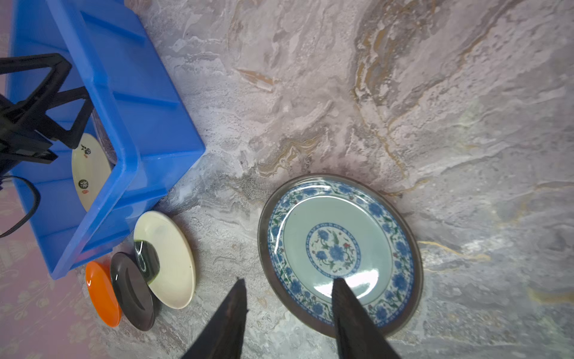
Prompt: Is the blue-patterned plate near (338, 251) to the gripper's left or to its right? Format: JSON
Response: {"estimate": "right"}

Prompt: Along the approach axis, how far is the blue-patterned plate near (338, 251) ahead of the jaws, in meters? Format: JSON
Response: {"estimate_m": 0.084}

